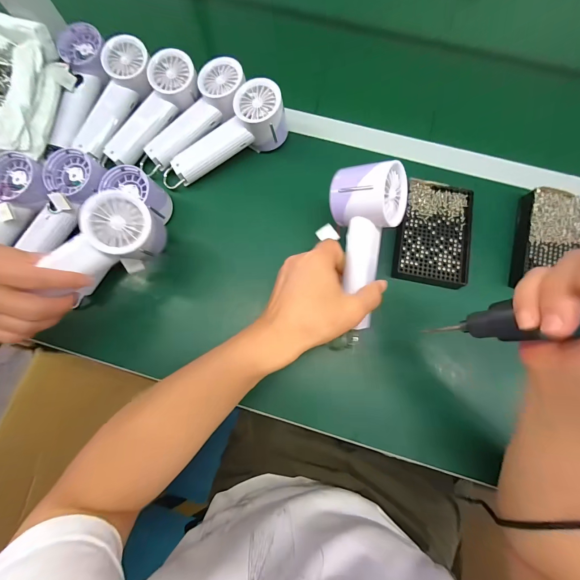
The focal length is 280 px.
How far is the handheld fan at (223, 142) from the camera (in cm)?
39.9
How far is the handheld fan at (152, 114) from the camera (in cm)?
39.0
